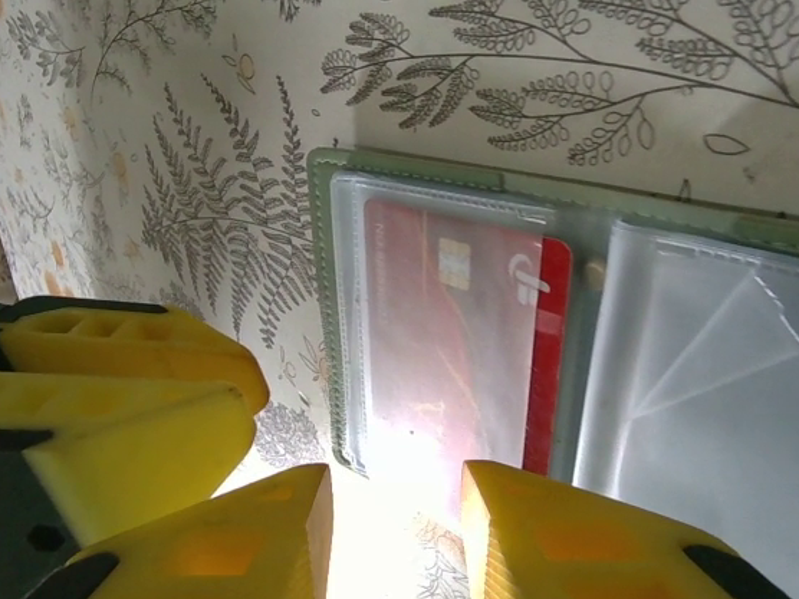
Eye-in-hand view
Within 3.3 cm, is the end effector aimed at the red credit card located at (457, 335)? True or false? Answer: True.
Would the hand remain short of the red credit card located at (457, 335) following a 6 cm forward move along its axis? True or false? Answer: False.
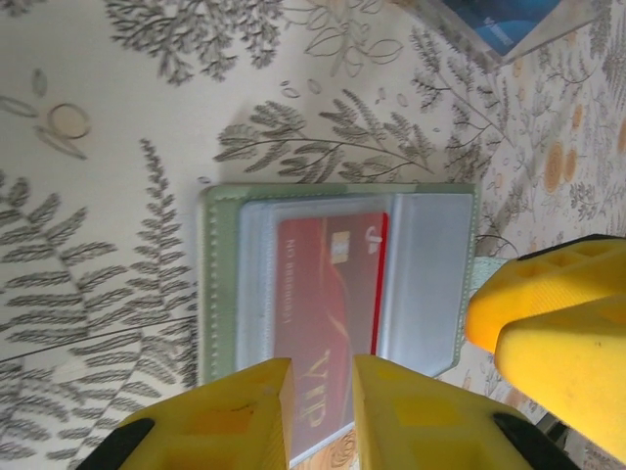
Would the hand remain short of the blue card located at (509, 18) following a 5.7 cm forward move along its axis? True or false? Answer: True.
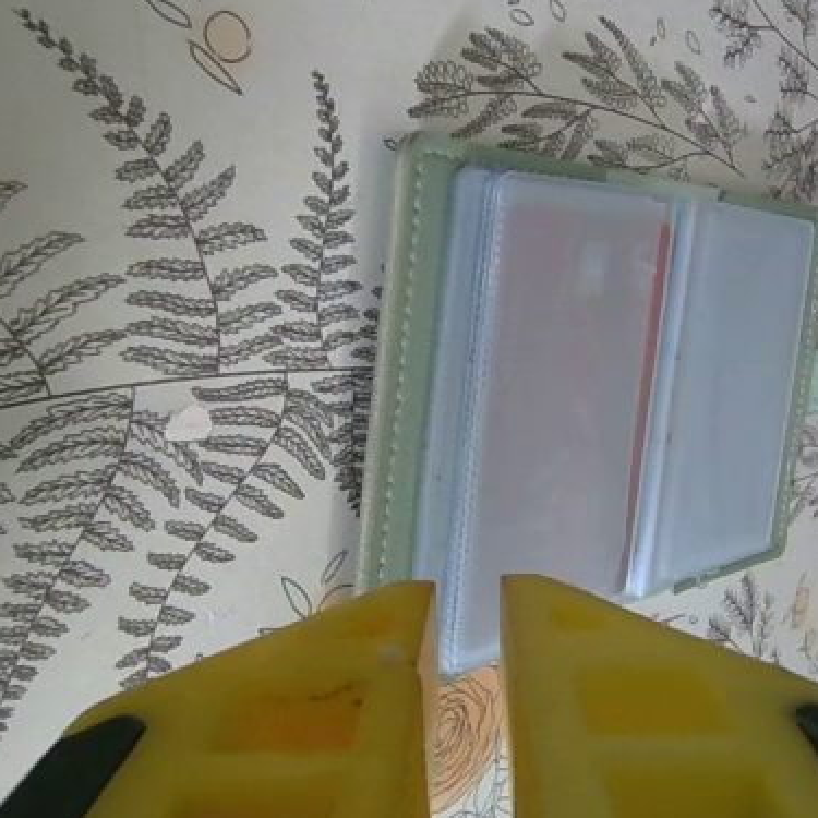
Would the hand remain short of the card holder located at (590, 382) following a 3.6 cm forward move along its axis? True or false? Answer: True.
